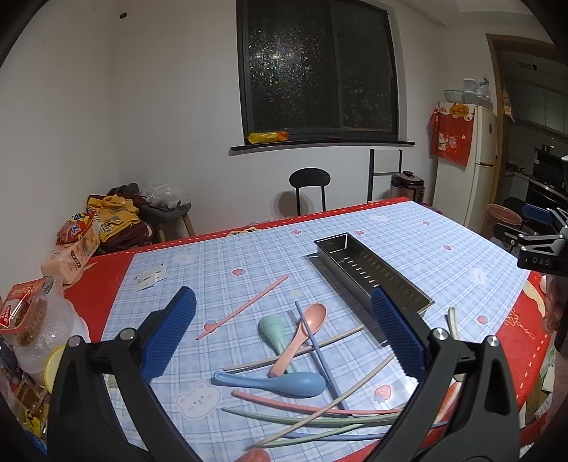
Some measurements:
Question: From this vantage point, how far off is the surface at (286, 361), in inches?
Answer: I'd say 10.1 inches.

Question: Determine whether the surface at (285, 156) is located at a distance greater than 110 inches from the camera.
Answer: No.

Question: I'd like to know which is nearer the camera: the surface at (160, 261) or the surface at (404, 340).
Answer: Should be the surface at (404, 340).

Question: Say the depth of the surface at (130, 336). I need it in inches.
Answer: It's 2.4 inches away.

